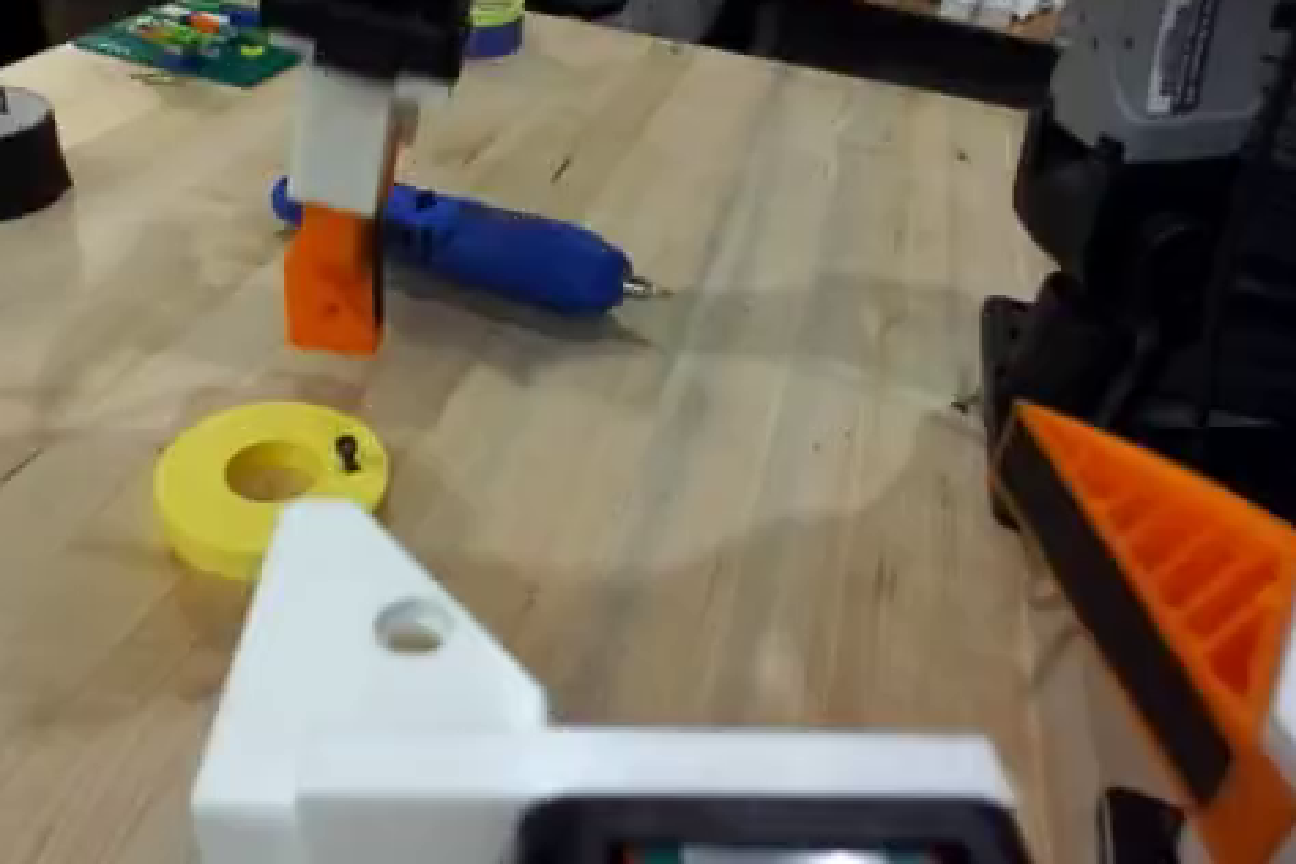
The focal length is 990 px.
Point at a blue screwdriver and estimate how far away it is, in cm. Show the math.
Pixel: (526, 258)
Endpoints: (509, 299), (530, 217)
Size in the image = √((530 - 509)² + (299 - 217)²) = 85 px
Actual size ≈ 4.4 cm
Depth = focal length · actual size / size in the image = 990 · 4.4 / 85 = 51.2 cm
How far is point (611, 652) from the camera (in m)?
0.35
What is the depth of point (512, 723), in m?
0.11
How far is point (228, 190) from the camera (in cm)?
61.5
